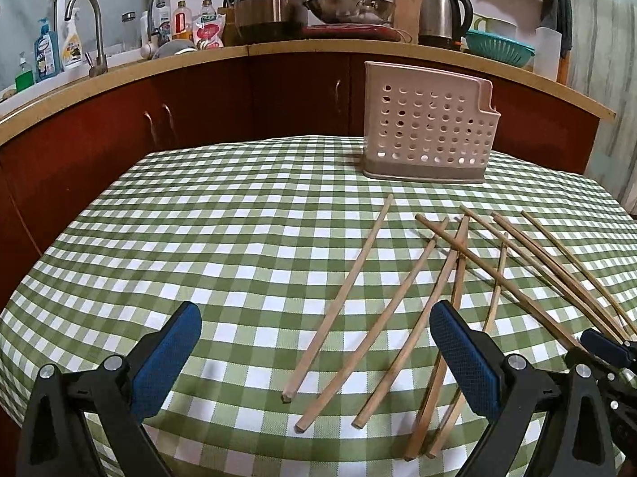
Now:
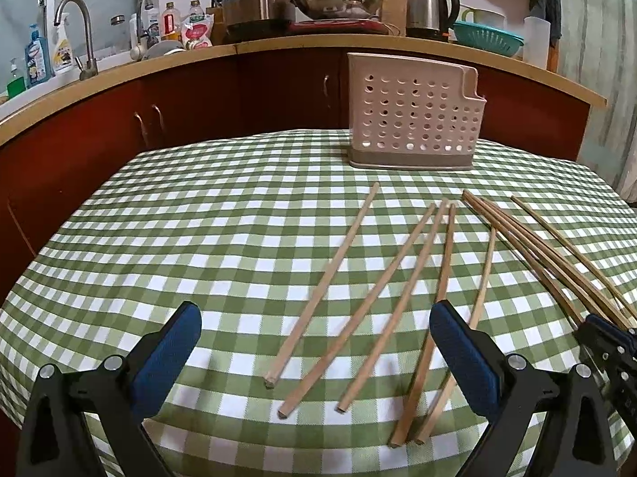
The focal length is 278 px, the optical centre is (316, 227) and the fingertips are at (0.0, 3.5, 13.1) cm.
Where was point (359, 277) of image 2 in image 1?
[375, 292]
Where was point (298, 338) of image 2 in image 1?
[315, 352]
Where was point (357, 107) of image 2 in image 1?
[373, 117]
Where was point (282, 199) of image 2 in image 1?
[296, 208]
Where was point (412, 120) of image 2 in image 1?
[427, 132]
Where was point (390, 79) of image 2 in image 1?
[407, 90]
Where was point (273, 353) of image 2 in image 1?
[290, 367]
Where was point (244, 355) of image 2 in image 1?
[260, 369]
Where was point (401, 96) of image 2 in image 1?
[418, 108]
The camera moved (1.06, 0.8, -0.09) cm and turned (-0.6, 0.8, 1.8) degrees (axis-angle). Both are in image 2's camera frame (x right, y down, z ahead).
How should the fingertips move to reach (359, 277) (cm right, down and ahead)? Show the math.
Match in image 1: (375, 292)
Lens distortion: too large to triangulate
Depth by eye ≈ 20.4 cm
Right of the camera = (x − centre x) × depth ÷ focal length = (359 − 316) × 20.4 ÷ 278 = 3.2 cm
Down from the camera = (y − centre y) × depth ÷ focal length = (277 − 227) × 20.4 ÷ 278 = 3.7 cm
Offset = (right, down, depth) − fingertips = (3.2, 3.7, 20.4) − (0.0, 3.5, 13.1) = (3.2, 0.2, 7.3) cm
Between the fingers? no
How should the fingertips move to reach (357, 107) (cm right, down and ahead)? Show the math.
Match in image 1: (373, 117)
Lens distortion: small
Without the rotation = (373, 117) rotated by (0.6, -0.8, -1.8) degrees = (366, 112)
Disparity in x = 366 − 357 = 9 px, too small to triangulate
Depth by eye ≈ 30.8 cm
Right of the camera ≈ 4.9 cm
Down from the camera ≈ -14.3 cm
Offset = (right, down, depth) − fingertips = (4.9, -14.3, 30.8) − (0.0, 3.5, 13.1) = (4.9, -17.8, 17.7) cm
Between the fingers? no
